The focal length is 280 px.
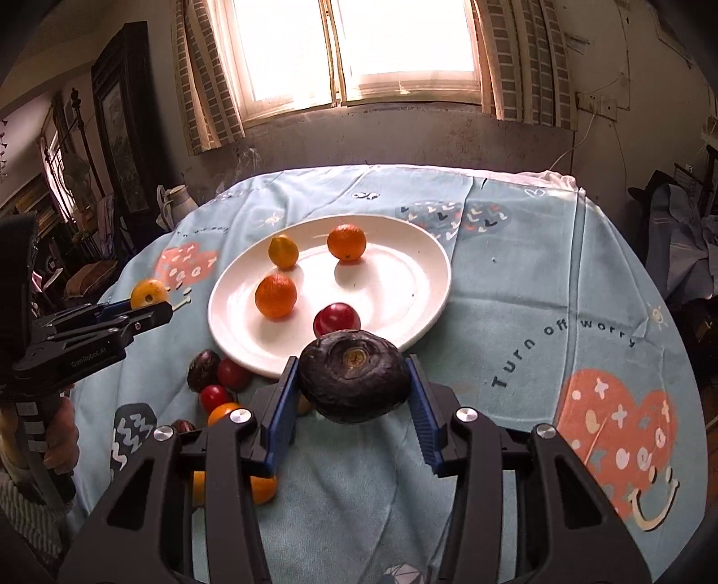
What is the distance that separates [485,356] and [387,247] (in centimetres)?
18.3

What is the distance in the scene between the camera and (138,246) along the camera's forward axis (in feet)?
5.003

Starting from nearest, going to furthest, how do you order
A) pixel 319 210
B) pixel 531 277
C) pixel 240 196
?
pixel 531 277, pixel 319 210, pixel 240 196

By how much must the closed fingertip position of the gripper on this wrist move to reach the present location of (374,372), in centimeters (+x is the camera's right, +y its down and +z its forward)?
(0.6, -0.6, -2.7)

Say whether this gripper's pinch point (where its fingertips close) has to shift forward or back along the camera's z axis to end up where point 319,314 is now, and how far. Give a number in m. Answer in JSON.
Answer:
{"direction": "forward", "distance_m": 0.094}

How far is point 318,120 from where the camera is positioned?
960 mm

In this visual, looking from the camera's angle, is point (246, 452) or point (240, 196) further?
point (240, 196)

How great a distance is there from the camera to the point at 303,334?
255mm

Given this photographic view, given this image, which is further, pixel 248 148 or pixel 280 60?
pixel 248 148

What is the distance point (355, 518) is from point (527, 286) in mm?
257

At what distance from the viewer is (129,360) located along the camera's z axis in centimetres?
25.3

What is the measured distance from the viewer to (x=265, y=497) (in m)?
0.136

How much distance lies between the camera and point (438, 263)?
0.275m

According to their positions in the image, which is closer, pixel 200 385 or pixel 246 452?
pixel 246 452

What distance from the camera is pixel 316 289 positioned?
0.996 ft

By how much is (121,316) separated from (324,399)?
155 millimetres

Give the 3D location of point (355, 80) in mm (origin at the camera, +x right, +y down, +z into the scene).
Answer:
(0, -804, 820)

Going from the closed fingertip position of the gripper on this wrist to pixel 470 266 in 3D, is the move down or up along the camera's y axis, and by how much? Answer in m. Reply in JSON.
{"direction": "up", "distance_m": 0.066}

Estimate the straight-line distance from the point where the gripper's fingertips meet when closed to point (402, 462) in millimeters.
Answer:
85

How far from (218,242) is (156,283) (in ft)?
0.823

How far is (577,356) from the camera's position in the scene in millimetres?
175

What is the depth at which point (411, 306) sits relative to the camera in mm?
261

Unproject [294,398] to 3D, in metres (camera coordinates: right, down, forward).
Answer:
(-0.024, 0.042, 0.102)

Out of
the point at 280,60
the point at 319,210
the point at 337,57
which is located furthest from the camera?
the point at 280,60

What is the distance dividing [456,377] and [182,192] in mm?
1129

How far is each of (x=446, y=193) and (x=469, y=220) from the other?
0.121 meters

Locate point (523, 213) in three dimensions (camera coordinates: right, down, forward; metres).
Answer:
(0.243, -0.116, 0.337)
